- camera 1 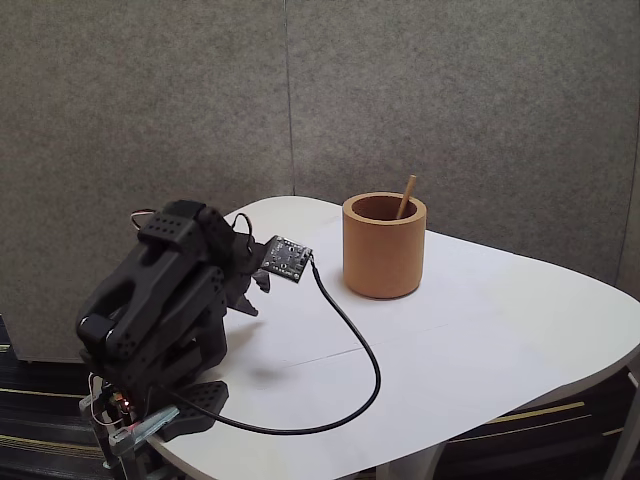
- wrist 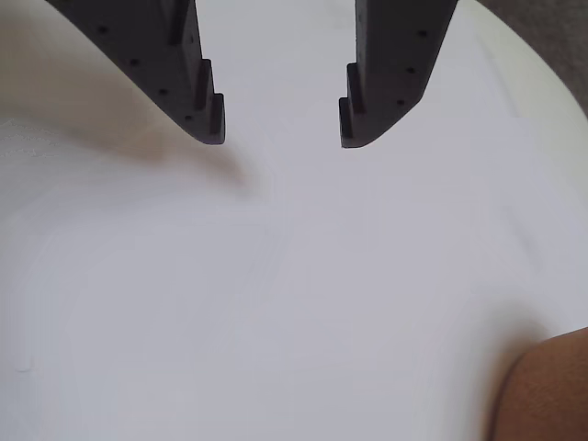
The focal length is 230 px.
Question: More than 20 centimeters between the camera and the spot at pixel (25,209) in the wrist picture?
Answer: no

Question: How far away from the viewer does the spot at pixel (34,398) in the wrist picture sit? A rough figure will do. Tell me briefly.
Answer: The spot at pixel (34,398) in the wrist picture sits about 9 centimeters away.

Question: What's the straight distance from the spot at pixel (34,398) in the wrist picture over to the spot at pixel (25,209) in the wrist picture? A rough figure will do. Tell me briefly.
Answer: They're about 8 centimeters apart.

